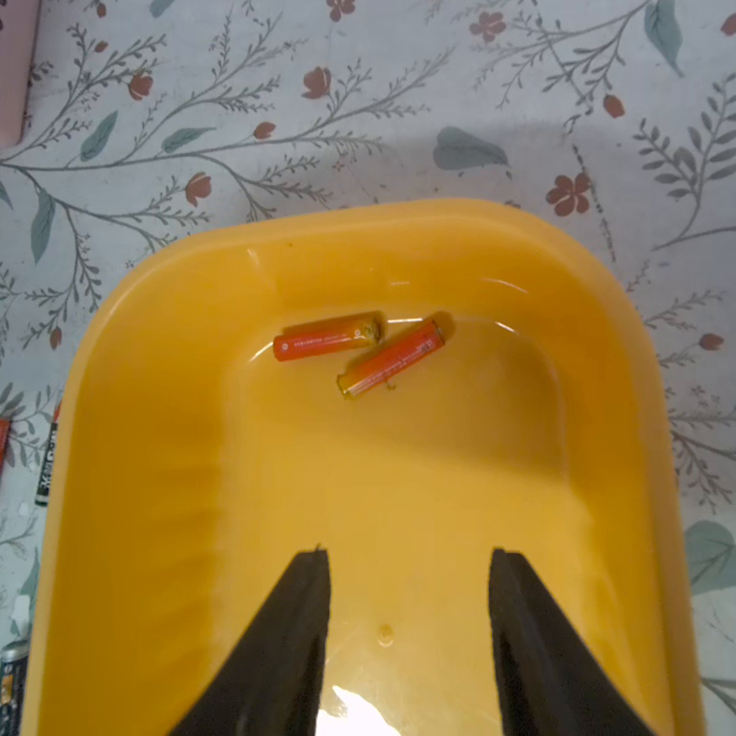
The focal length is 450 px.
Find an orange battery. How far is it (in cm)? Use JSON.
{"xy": [356, 329], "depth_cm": 17.7}
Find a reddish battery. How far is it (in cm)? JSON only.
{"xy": [419, 341], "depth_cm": 17.0}
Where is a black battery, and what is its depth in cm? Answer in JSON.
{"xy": [10, 689], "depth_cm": 19.9}
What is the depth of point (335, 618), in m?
0.168
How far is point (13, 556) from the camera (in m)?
0.216
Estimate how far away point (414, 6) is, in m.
0.210
